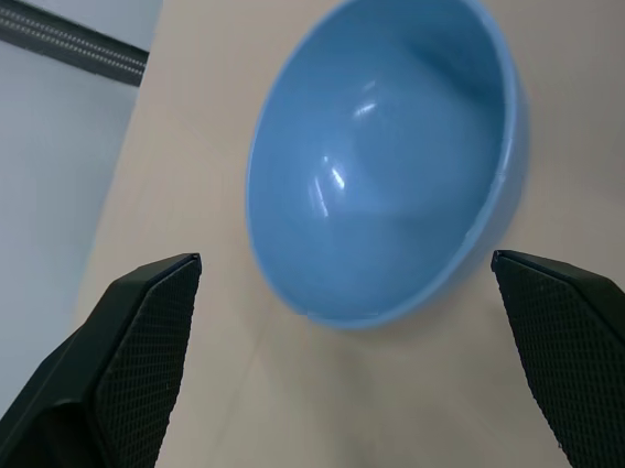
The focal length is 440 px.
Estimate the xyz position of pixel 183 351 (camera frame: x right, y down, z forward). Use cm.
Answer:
(-2.7, 2.4, 8.9)

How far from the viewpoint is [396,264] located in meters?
0.196

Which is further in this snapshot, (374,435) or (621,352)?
(374,435)

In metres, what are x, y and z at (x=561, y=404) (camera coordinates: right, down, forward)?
(0.045, 0.031, 0.078)

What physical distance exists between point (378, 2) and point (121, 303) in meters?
0.151

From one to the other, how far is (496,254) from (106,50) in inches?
30.78

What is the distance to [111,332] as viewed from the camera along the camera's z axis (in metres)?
0.064

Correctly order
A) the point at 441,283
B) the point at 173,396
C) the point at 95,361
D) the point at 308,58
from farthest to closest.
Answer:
the point at 308,58 → the point at 441,283 → the point at 173,396 → the point at 95,361

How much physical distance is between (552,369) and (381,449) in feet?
0.473

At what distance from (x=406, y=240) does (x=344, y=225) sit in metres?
0.035

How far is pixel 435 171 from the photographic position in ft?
0.637

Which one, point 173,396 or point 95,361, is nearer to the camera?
point 95,361

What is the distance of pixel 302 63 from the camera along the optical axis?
20.8 cm

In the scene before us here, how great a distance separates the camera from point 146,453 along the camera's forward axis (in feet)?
0.231

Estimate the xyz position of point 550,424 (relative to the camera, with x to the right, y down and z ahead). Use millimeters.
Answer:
(45, 36, 82)

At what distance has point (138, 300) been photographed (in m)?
0.071

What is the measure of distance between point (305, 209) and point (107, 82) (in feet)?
2.193

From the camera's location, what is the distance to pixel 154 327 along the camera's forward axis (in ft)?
0.242

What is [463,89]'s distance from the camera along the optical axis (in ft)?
0.580

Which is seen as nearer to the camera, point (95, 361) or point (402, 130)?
point (95, 361)

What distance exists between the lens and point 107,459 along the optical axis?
0.062 meters

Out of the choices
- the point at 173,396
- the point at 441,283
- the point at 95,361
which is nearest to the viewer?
the point at 95,361

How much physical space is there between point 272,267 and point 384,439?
0.314 ft
